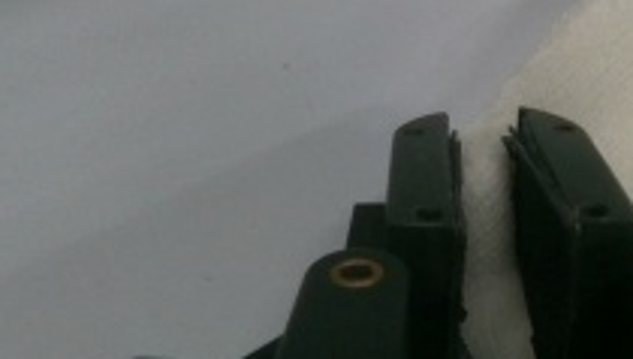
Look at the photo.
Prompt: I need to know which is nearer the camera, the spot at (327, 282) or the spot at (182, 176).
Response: The spot at (327, 282)

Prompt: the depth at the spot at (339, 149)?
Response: 12 cm

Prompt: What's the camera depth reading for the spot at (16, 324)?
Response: 11 cm

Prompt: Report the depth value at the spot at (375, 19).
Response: 13 cm

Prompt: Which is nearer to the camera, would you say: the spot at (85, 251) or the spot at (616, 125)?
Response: The spot at (616, 125)

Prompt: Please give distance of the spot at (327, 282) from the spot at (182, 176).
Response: 6 cm

